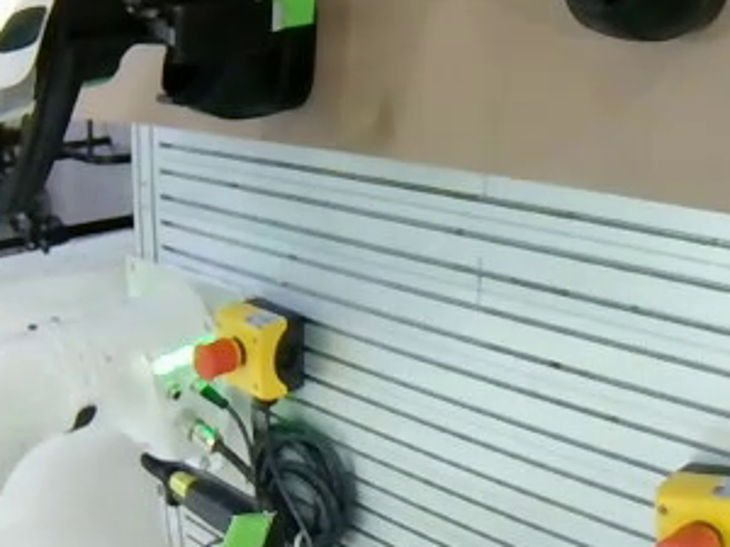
- How far is the surface at (312, 241) located from the surface at (205, 79)?
Options: 60 cm | 31 cm
- 31 cm
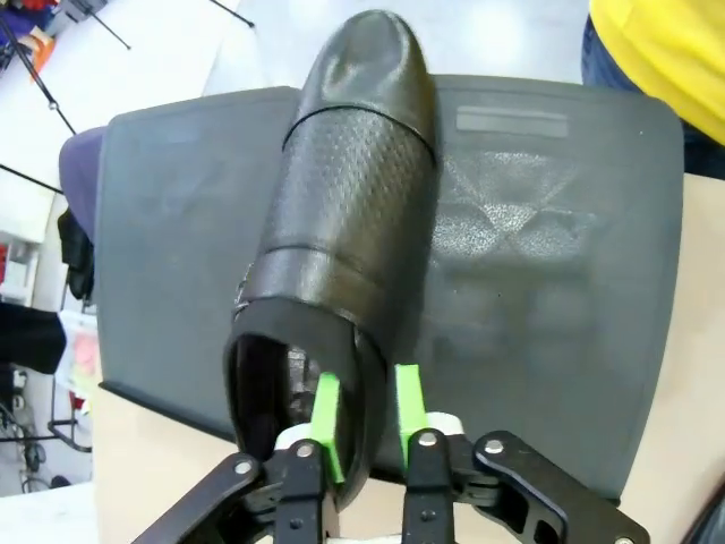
- How far is the surface at (659, 154) located from the surface at (78, 266)?
Options: 23 cm | 186 cm | 46 cm | 93 cm
- 186 cm
